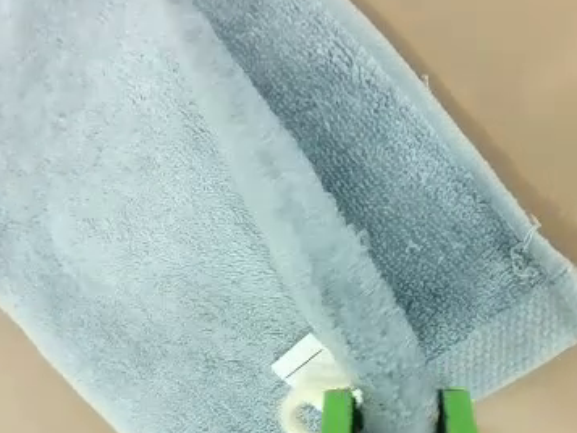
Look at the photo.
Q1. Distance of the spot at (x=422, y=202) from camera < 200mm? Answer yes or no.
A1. yes

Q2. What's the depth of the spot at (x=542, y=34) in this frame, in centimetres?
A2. approx. 13.1cm

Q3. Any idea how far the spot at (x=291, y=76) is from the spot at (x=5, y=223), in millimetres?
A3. approx. 130mm

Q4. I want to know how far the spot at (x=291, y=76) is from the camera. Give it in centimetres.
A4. approx. 15.7cm

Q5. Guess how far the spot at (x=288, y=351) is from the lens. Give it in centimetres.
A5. approx. 18.6cm

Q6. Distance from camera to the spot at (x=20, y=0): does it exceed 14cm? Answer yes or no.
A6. yes

